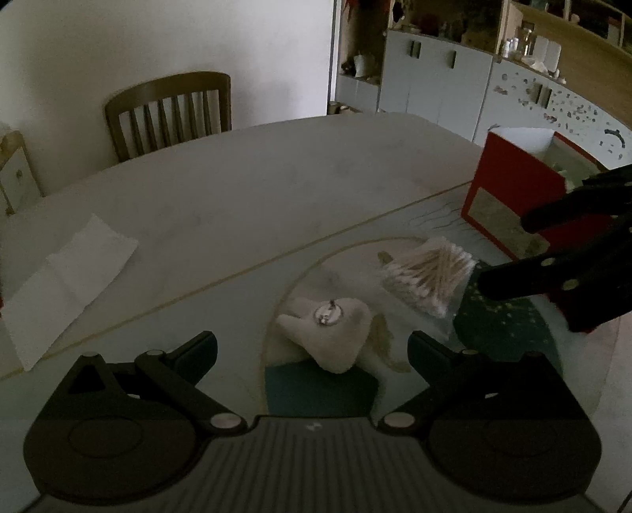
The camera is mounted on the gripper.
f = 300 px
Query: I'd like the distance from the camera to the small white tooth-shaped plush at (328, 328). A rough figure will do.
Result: 17 cm
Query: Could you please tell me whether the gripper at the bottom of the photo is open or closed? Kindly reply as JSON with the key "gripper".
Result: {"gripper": "open"}
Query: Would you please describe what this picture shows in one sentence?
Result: A black robot gripper reaches over a pale table holding a small white item with a shiny round piece on it, a clear bag of cotton swabs, a white paper towel and a red box, with a wooden chair and white cabinets behind.
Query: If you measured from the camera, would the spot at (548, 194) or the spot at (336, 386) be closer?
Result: the spot at (336, 386)
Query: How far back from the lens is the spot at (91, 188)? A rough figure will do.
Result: 31 cm
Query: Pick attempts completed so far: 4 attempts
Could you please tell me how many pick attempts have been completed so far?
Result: So far, 4 attempts have been completed.
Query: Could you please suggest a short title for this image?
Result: Robot Gripper Over a Tabletop
